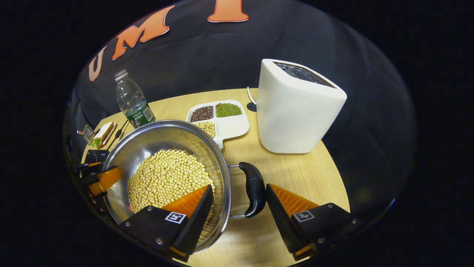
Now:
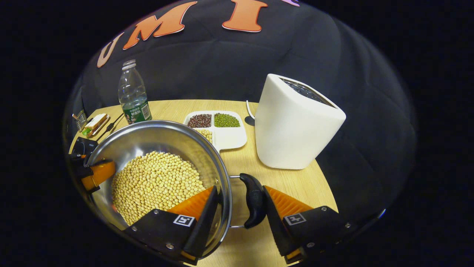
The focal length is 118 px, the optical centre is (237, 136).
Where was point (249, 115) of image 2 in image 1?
[250, 101]
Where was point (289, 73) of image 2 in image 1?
[285, 56]
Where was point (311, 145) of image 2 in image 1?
[314, 127]
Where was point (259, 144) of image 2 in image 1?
[261, 130]
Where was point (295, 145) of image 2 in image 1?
[297, 129]
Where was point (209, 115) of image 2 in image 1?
[211, 107]
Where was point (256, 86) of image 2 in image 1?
[254, 72]
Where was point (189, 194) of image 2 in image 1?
[197, 186]
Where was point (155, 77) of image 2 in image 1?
[152, 78]
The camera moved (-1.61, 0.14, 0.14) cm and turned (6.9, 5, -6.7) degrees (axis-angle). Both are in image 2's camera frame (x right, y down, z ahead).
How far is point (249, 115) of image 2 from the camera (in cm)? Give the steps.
Match in image 1: (250, 101)
Lens distortion: too large to triangulate
Estimated depth ≈ 39.5 cm
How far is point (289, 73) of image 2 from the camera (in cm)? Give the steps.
Match in image 1: (285, 56)
Lens distortion: too large to triangulate
Estimated depth ≈ 40.5 cm
